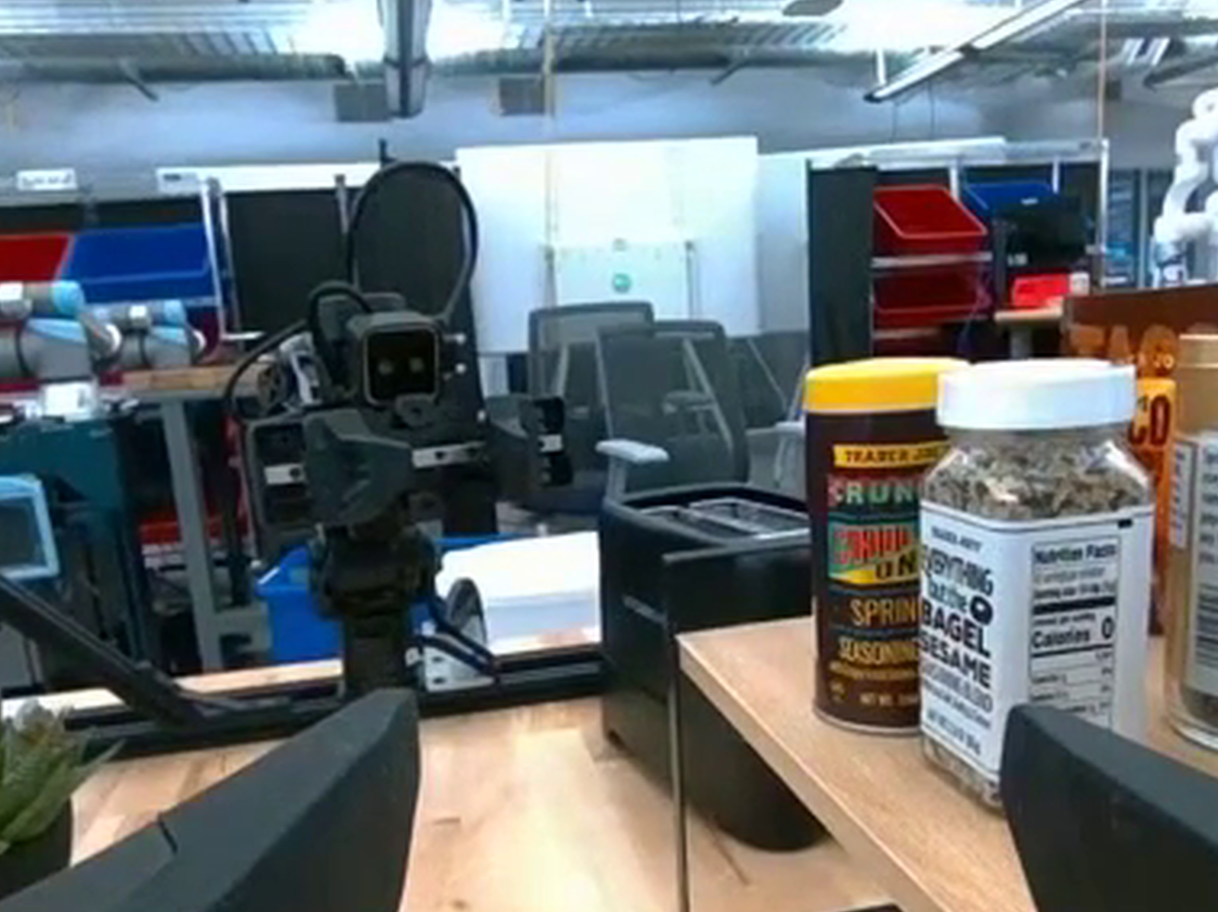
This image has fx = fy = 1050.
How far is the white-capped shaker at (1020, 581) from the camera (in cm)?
23.8
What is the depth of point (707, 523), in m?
0.616
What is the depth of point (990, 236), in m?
4.597
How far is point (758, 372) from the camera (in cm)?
469.0
